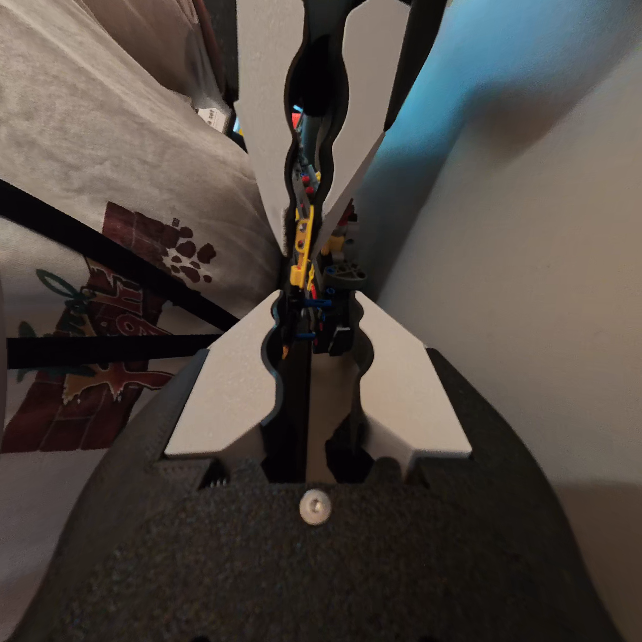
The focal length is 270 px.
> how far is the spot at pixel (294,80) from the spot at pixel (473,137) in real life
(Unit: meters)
Approximately 0.086 meters.
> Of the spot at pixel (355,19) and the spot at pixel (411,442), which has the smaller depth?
The spot at pixel (411,442) is nearer the lens.
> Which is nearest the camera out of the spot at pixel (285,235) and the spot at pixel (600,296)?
I'd say the spot at pixel (600,296).
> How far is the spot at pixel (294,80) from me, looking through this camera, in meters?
About 0.111 meters from the camera.
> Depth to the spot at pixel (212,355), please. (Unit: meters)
0.091 meters, roughly.
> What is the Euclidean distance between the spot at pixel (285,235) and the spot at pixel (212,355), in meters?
It comes to 0.069 meters.
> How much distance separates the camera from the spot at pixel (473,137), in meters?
It's about 0.127 meters away.
